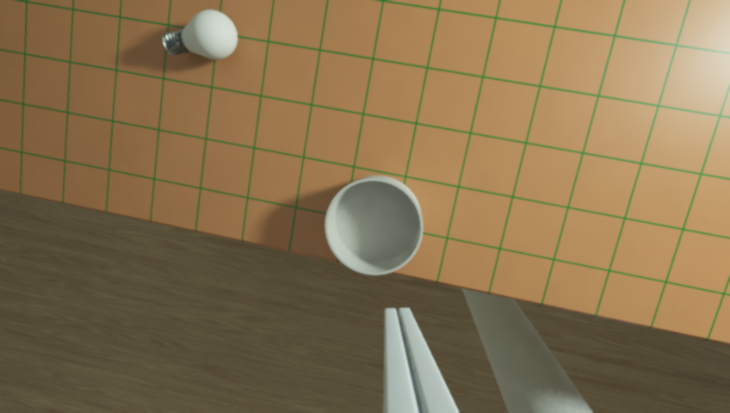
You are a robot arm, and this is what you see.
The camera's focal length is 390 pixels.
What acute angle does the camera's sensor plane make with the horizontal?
About 11°.
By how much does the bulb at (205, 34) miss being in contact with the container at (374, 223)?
About 11.3 centimetres.
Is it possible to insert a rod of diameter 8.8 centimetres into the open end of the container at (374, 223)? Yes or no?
No.
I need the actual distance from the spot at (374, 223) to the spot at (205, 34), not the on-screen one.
About 15.7 centimetres.
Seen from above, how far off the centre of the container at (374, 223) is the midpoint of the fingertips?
About 1.9 centimetres.
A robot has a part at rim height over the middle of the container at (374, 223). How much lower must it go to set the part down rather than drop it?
About 2.5 centimetres.
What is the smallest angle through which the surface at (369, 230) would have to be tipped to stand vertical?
About 90°.
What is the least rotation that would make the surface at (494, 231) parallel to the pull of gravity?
About 90°.
